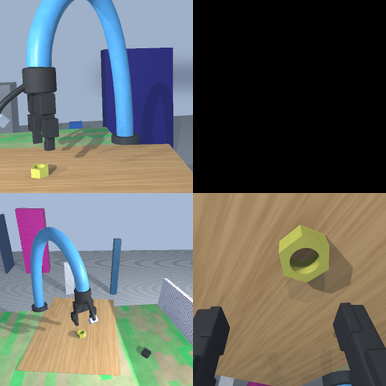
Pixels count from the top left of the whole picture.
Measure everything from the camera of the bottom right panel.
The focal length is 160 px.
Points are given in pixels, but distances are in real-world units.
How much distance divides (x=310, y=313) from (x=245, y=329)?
0.313 ft

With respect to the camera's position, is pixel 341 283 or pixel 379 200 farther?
pixel 341 283

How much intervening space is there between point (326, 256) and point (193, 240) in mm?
113

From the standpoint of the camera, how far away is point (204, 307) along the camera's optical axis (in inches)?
7.67

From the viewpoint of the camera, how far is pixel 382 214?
12.7 centimetres

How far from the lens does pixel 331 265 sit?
0.157 m

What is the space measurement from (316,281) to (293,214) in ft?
0.237

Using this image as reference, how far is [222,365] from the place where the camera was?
1.023ft

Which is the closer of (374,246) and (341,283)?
(374,246)

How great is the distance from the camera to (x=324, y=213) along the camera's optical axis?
12.5 cm

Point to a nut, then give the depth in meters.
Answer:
(307, 266), 0.145 meters

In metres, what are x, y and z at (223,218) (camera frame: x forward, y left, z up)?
(0.125, 0.051, 0.056)

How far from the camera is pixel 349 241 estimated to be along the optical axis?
141 mm

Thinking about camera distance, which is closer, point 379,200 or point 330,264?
point 379,200

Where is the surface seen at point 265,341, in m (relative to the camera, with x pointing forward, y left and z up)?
(0.253, 0.038, -0.083)

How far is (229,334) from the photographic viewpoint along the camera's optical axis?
23.6cm

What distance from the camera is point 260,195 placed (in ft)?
0.377

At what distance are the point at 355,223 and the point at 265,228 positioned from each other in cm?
7.3
